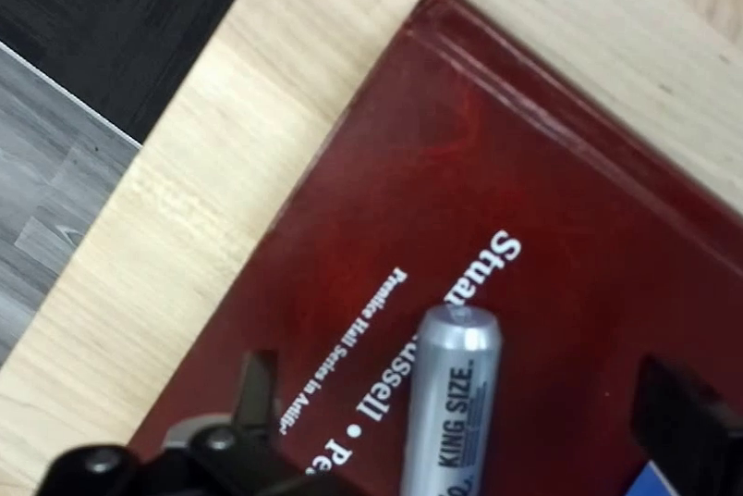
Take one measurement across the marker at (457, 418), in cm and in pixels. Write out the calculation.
Physical size ≈ 2.0 cm
Endpoints: (409, 413), (489, 422)
Apparent size = √((489 - 409)² + (422 - 413)²) = 81 px
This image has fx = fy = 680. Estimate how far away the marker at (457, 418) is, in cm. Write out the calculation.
Distance from the camera = focal length × physical size / apparent size = 680 × 2.0 / 81 = 16.8 cm
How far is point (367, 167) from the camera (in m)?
0.17
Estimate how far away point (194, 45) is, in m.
1.01
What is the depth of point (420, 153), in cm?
16.5
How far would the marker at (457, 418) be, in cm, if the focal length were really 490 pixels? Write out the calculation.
Distance from the camera = focal length × physical size / apparent size = 490 × 2.0 / 81 = 12.1 cm
